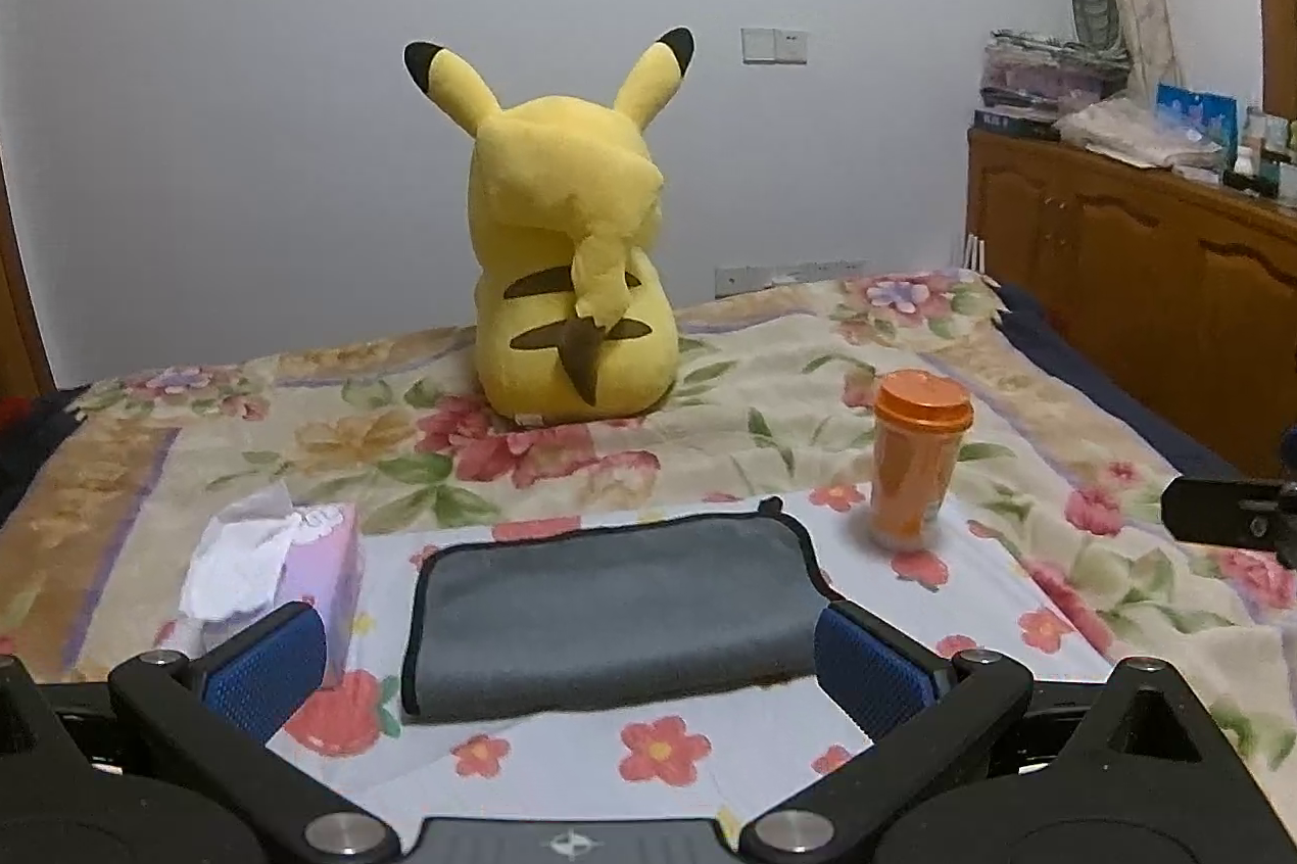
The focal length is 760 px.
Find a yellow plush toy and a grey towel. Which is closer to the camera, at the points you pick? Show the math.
Yellow plush toy: at (576, 323), depth: about 78.7 cm
Grey towel: at (593, 618), depth: about 51.7 cm
Comparison: 51.7 < 78.7
Closer: grey towel
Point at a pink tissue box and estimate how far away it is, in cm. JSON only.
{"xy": [321, 572], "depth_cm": 50.5}
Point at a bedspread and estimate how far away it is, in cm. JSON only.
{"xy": [389, 429], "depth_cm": 89.1}
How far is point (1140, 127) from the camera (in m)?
1.25
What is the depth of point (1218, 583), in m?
0.50
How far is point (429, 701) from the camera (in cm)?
44.7
